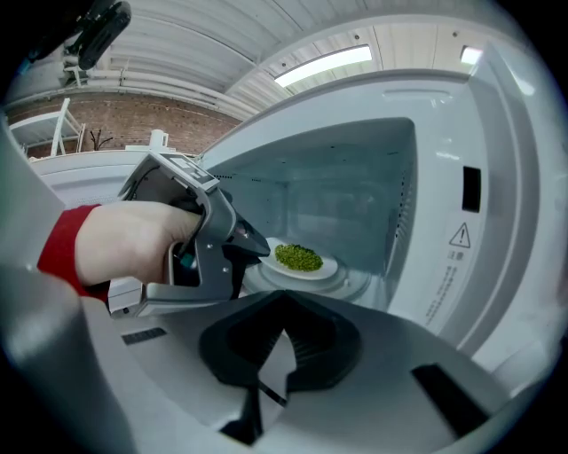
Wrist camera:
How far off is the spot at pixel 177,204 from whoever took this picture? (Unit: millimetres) Around 112 millimetres.
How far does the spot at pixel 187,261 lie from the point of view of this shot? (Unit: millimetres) Around 87 millimetres.
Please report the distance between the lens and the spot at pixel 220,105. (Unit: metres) Around 1.553 metres.
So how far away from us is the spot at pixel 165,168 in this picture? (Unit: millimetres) Around 87 millimetres.
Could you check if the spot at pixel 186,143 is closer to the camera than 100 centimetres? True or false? False.
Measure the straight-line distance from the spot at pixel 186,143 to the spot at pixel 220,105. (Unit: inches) Around 30.8 inches.
